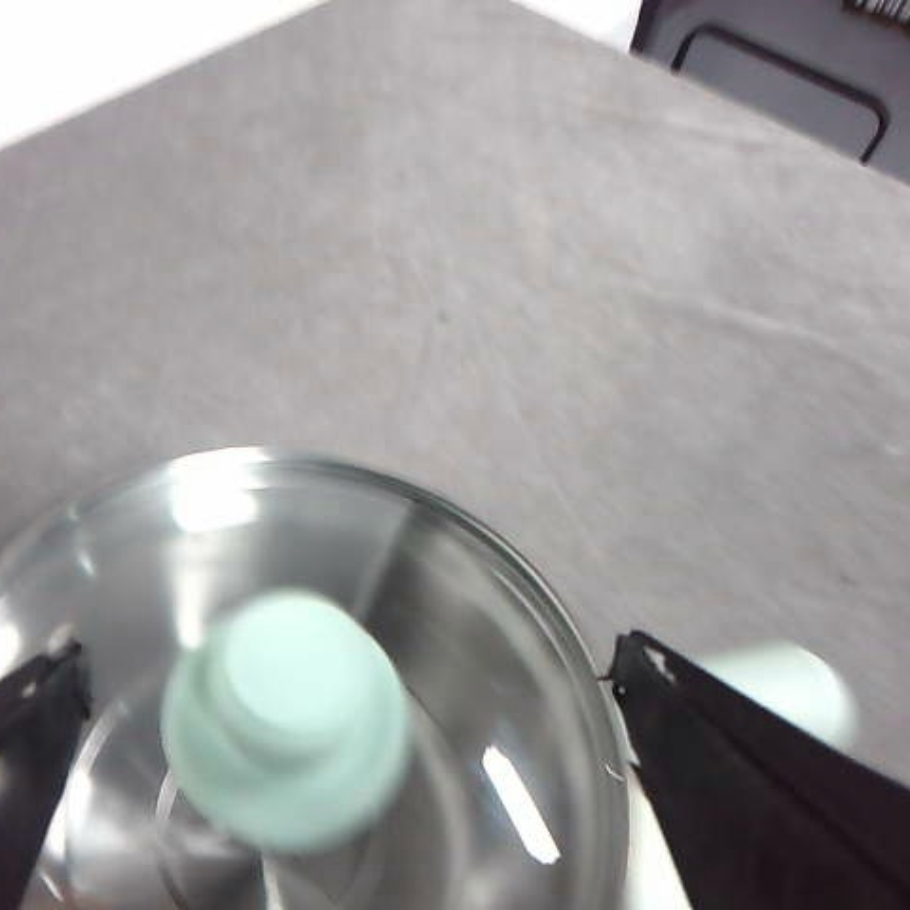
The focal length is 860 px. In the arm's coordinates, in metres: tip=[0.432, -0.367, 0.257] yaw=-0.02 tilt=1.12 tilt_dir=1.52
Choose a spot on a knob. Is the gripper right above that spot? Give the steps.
Knob: pixel (287, 713)
Where the gripper would land: (343, 817)
Gap right in the picture ≈ -0.011 m
Gap up in the picture ≈ 0.009 m
Picture right, in the arm's axes = (cos(yaw), sin(yaw)) = (cos(-0.02), sin(-0.02)) = (1.000, -0.020)
Picture up, in the arm's axes = (-sin(yaw), cos(yaw)) = (0.020, 1.000)
Move = gap right * picture right + gap up * picture up = -0.011 * (1.000, -0.020) + 0.009 * (0.020, 1.000) = (-0.011, 0.009) m
Goal = tip + move = (0.432, -0.367) + (-0.011, 0.009) = (0.421, -0.358) m
Distance to move = sqrt((-0.011)^2 + 0.009^2) = 0.014 m
Lined up (within 0.02 m)? 0.014 < 0.02, so yes
